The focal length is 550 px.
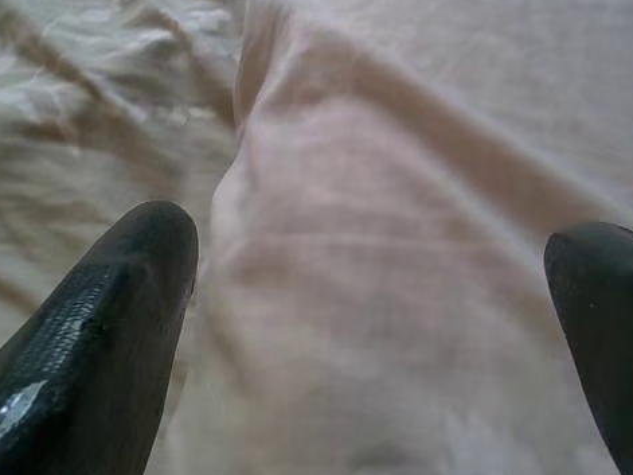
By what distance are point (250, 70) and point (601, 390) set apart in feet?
0.610

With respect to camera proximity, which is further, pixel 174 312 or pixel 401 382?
pixel 401 382

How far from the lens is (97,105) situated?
0.281 meters

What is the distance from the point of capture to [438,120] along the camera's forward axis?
6.88 inches

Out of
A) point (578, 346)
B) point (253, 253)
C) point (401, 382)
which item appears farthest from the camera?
point (253, 253)

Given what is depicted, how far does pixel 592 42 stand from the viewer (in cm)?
19.5

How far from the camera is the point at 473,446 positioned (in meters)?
0.139

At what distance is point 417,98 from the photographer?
179 mm

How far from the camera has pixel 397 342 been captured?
15.0 cm

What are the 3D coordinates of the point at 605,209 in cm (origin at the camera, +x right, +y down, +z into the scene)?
(8.8, -0.9, 15.9)

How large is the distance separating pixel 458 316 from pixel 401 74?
86mm

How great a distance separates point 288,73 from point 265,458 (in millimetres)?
129

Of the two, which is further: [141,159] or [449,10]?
[141,159]

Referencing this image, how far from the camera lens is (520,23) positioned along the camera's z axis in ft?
0.654

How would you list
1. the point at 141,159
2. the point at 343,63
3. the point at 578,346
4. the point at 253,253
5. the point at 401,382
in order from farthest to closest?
the point at 141,159, the point at 343,63, the point at 253,253, the point at 401,382, the point at 578,346

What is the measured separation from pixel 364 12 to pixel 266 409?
0.149m

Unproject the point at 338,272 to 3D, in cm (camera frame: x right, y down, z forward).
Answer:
(0.7, 1.0, 16.1)

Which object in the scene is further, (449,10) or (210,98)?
(210,98)

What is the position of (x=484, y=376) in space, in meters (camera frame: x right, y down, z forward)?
(0.045, 0.037, 0.145)

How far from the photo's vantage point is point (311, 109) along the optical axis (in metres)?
0.187

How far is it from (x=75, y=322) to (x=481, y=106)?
0.494ft

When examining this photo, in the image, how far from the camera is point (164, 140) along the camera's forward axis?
28.0 centimetres
